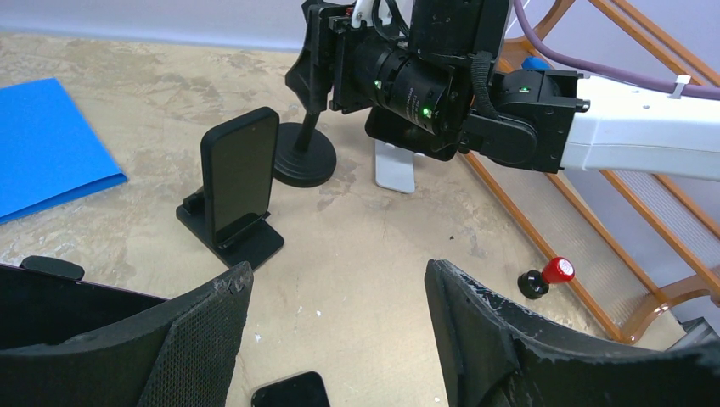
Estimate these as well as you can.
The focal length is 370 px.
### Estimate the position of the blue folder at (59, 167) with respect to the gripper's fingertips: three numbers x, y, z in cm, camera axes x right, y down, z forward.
(-31.6, -6.7, 23.3)

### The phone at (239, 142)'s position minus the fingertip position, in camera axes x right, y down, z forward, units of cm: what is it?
(-9.5, -7.8, 14.7)

